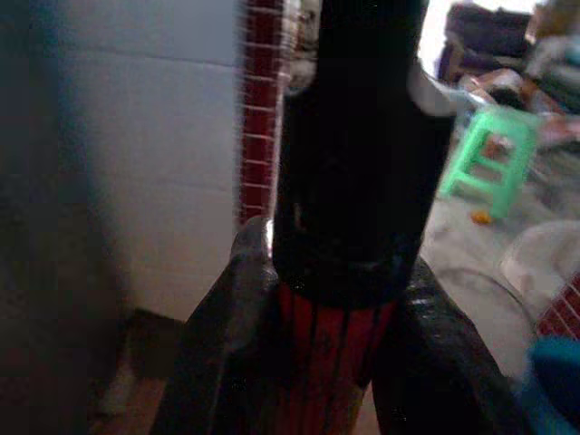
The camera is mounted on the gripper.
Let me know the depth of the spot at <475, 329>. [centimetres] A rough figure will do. 6 cm.
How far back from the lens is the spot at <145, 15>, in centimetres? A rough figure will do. 55 cm.
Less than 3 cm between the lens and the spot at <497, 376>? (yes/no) No.
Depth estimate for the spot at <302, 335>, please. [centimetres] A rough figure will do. 6 cm.
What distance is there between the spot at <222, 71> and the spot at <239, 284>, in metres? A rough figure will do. 0.58 m.
